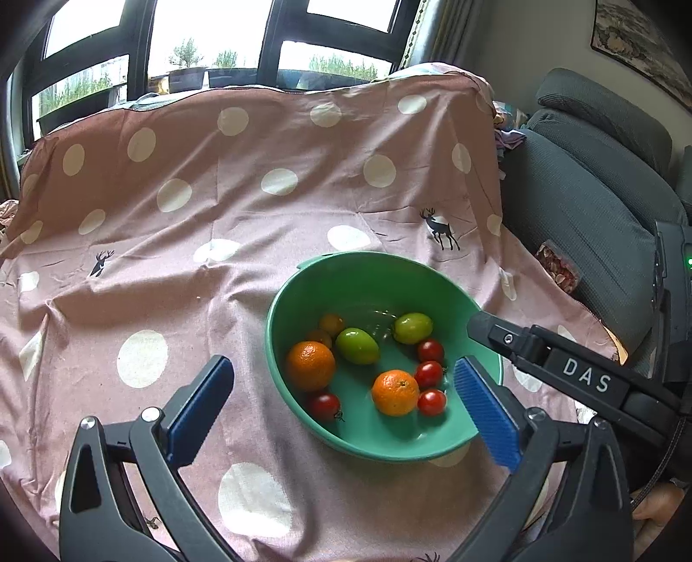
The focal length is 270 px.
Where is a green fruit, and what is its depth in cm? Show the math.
Pixel: (357, 344)
Endpoints: (341, 331), (373, 363)
Span in pixels = √((373 − 341)² + (363 − 331)²) = 45 px
Real span ≈ 4.4 cm
Depth = focal length × real span / span in pixels = 270 × 4.4 / 45 = 26.4 cm
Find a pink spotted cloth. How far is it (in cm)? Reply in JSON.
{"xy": [157, 233], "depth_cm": 31.7}
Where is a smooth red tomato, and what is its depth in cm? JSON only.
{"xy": [433, 400], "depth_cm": 22.5}
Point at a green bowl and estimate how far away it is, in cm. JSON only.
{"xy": [368, 287], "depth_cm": 29.0}
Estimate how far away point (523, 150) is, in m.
0.577
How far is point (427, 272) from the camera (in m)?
0.275
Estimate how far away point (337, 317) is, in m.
0.275
